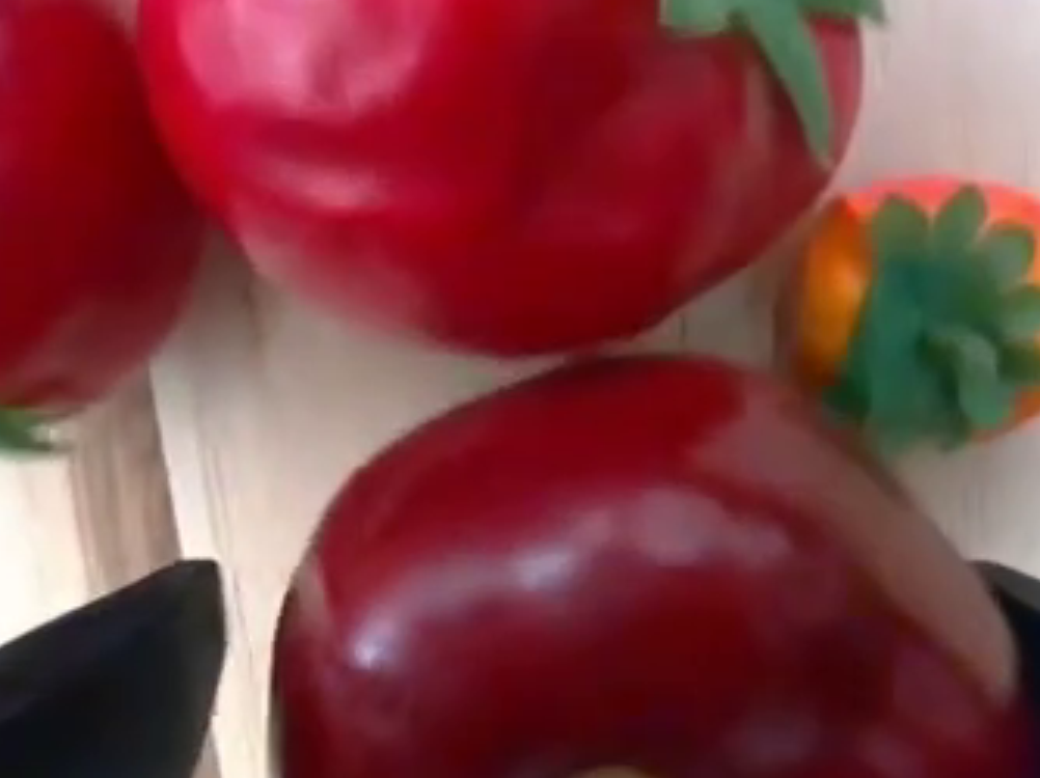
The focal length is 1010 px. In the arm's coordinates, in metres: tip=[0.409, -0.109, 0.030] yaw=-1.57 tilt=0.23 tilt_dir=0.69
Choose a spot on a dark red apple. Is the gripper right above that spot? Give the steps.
Dark red apple: pixel (642, 679)
Where the gripper would land: (597, 614)
Offset right in the picture ≈ 0.005 m
Offset up in the picture ≈ 0.008 m (measured parallel to the ground, though from here the point appears below the landing spot)
Picture right, in the arm's axes = (cos(yaw), sin(yaw)) = (cos(-1.57), sin(-1.57)) = (0.001, -1.000)
Picture up, in the arm's axes = (-sin(yaw), cos(yaw)) = (1.000, 0.001)
Move = offset right × picture right + offset up × picture up = 0.005 × (0.001, -1.000) + 0.008 × (1.000, 0.001) = (0.008, -0.005) m
Target = tip + move = (0.409, -0.109) + (0.008, -0.005) = (0.417, -0.114) m
Distance to move = √(0.008² + (-0.005)²) = 0.009 m
Lined up (within 0.02 m)? 0.009 < 0.02, so yes
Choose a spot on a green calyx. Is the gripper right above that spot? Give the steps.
Green calyx: pixel (941, 306)
Where the gripper would land: (597, 614)
Offset right in the picture ≈ 0.037 m
Offset up in the picture ≈ 0.033 m
Picture right, in the arm's axes = (cos(yaw), sin(yaw)) = (cos(-1.57), sin(-1.57)) = (0.001, -1.000)
Picture up, in the arm's axes = (-sin(yaw), cos(yaw)) = (1.000, 0.001)
Move = offset right × picture right + offset up × picture up = 0.037 × (0.001, -1.000) + 0.033 × (1.000, 0.001) = (0.033, -0.037) m
Target = tip + move = (0.409, -0.109) + (0.033, -0.037) = (0.442, -0.146) m
Distance to move = √(0.033² + (-0.037)²) = 0.050 m
Lined up (within 0.02 m)? 0.050 ≥ 0.02, so no
